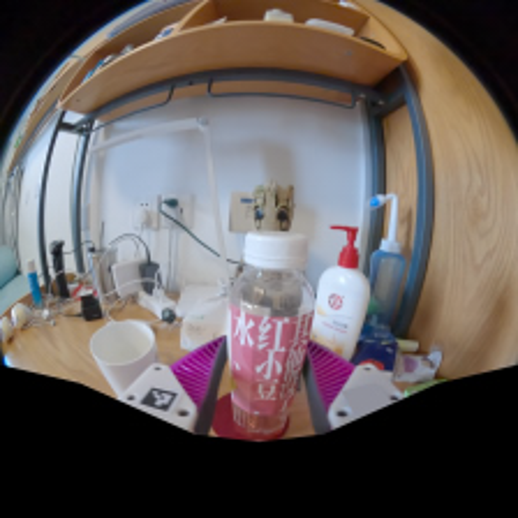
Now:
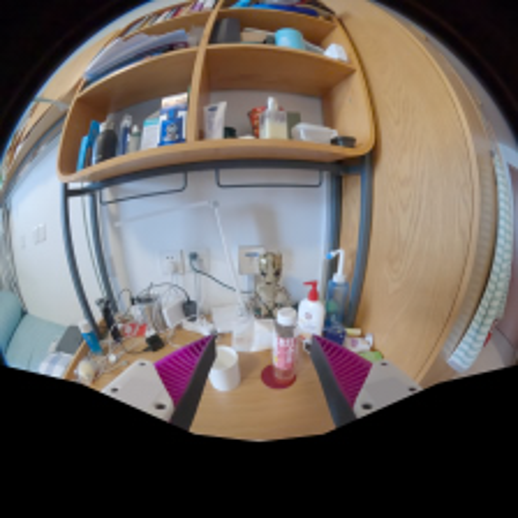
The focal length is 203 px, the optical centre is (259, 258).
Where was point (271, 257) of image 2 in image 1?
[274, 186]
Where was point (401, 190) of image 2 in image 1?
[455, 102]
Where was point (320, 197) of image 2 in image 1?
[356, 145]
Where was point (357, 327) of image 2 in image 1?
[412, 338]
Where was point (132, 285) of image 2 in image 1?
[102, 241]
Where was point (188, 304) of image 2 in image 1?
[147, 265]
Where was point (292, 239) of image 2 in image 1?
[317, 194]
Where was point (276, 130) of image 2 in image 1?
[278, 23]
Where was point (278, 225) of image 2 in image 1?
[297, 171]
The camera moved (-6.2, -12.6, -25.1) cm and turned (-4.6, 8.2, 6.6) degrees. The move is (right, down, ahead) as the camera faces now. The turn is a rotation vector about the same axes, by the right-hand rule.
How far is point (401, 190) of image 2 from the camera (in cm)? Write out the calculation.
Match in image 1: (455, 102)
Lens distortion: too large to triangulate
Depth by eye ≈ 35.3 cm
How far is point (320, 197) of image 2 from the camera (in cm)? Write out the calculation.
Match in image 1: (356, 145)
Lens distortion: too large to triangulate
Depth by eye ≈ 65.5 cm
